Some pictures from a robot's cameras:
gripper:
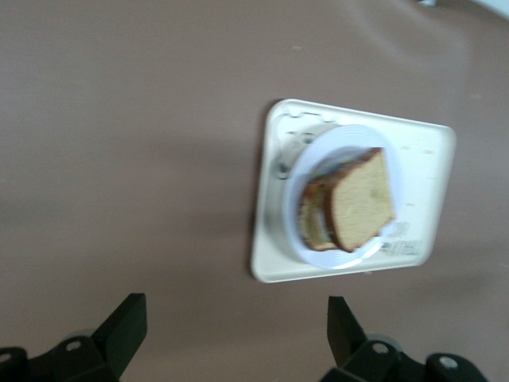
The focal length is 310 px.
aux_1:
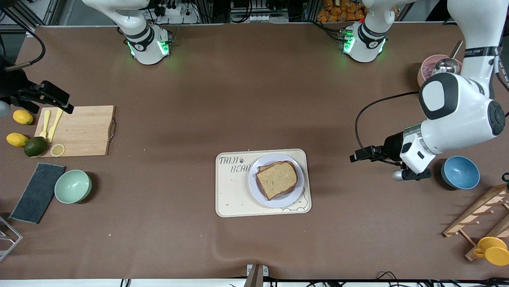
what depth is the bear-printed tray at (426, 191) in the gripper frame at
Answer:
22.8 inches.
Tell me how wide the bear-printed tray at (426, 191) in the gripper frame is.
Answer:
10.7 inches.
